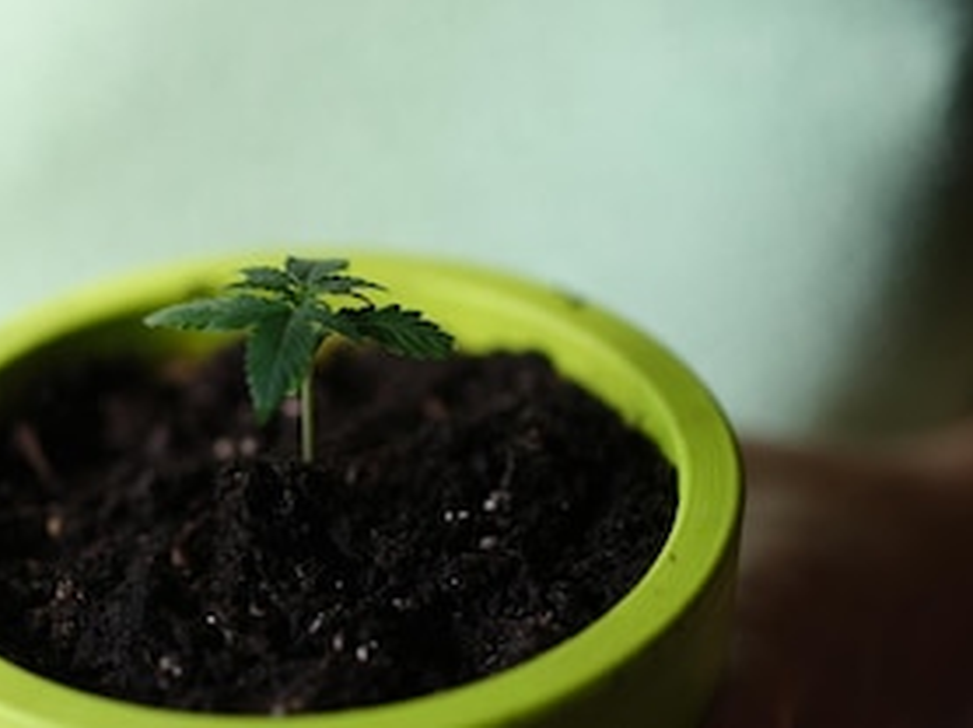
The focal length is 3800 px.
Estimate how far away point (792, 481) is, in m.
0.713
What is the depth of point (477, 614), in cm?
58.7
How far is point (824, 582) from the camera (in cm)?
69.3
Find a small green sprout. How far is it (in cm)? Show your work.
Position in the image: (302, 327)
Opposite edges: (145, 323), (453, 341)
Span in pixels = √((453 − 145)² + (341 − 323)²) = 309 px
Physical span ≈ 4.8 cm
Distance from the camera = focal length × physical span ÷ span in pixels = 3800 × 4.8 ÷ 309 = 59.0 cm
